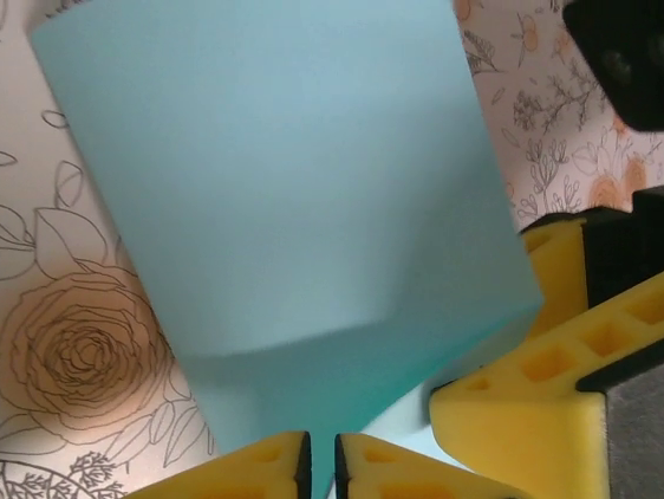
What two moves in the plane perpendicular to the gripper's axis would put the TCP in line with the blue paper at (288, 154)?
0.3 in to the left; 2.1 in up
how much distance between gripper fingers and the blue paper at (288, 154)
about 2.6 in
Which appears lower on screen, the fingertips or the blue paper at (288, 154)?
the fingertips
